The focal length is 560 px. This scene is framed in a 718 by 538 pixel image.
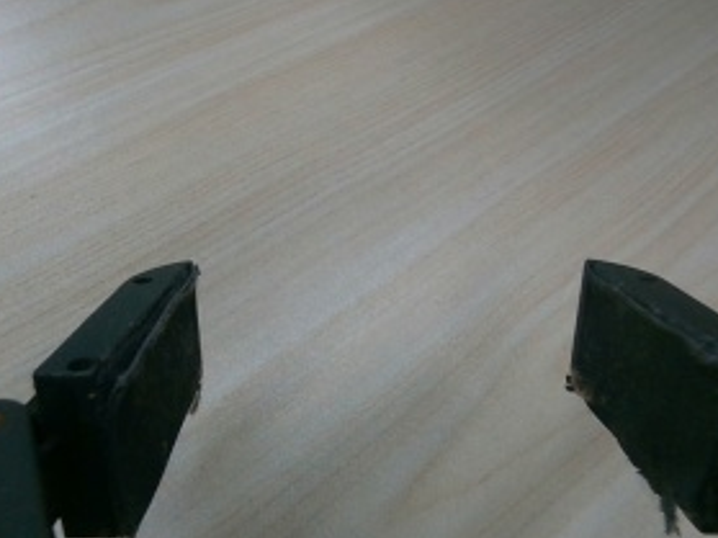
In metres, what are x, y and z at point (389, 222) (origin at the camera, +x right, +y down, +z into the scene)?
(0.008, -0.013, 0.153)

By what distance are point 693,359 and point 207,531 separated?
0.09m

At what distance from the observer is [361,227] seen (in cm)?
15.1

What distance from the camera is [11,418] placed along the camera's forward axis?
64 mm

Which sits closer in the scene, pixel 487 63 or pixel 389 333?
pixel 389 333

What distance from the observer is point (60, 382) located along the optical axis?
0.06 meters

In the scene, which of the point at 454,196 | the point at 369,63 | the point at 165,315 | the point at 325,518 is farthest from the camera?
the point at 369,63

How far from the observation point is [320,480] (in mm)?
117

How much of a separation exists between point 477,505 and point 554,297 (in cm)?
5.7

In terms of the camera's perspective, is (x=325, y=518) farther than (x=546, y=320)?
No

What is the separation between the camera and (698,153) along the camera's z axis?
180 mm

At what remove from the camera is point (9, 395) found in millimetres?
118

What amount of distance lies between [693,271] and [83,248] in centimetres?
16.2

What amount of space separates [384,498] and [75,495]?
0.220 feet

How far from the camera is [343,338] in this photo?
0.13 metres

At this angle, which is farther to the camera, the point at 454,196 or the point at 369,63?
the point at 369,63

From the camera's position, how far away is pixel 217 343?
0.13 m

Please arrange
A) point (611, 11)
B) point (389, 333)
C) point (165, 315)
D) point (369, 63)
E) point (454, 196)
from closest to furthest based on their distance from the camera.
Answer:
point (165, 315)
point (389, 333)
point (454, 196)
point (369, 63)
point (611, 11)

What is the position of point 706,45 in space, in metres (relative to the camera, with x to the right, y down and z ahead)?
(0.131, -0.085, 0.211)

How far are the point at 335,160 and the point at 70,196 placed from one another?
7.3cm

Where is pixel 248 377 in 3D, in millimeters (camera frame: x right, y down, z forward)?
(-25, 24, 127)

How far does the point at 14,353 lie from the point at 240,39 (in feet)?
0.40

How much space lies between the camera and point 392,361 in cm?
13.2
